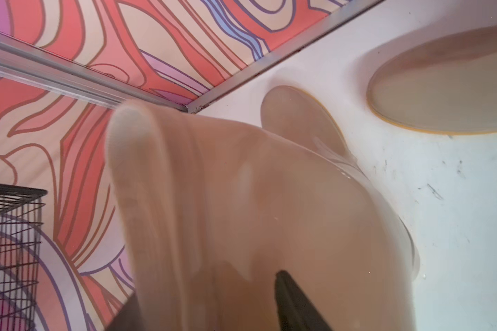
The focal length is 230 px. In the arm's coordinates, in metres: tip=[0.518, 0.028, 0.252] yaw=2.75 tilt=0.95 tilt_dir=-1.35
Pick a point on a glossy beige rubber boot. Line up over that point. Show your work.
Glossy beige rubber boot: at (469, 84)
Spot straight below the gripper: (342, 241)
Error right in the image ≈ 0.120 m
Error up in the image ≈ 0.121 m
Image right, in the arm's axes = (cos(yaw), sin(yaw)) = (cos(2.75), sin(2.75)) = (-0.924, 0.382)
Image up, in the arm's axes = (-sin(yaw), cos(yaw)) = (-0.382, -0.924)
Move = error right × image right + error up × image up = 0.120 × (-0.924, 0.382) + 0.121 × (-0.382, -0.924) = (-0.157, -0.066) m
Goal = tip + move = (0.518, 0.028) + (-0.157, -0.066) = (0.361, -0.038) m
Distance to move = √((-0.157)² + (-0.066)²) = 0.170 m
Lined up before moving (within 0.02 m)? 0.170 ≥ 0.02, so no
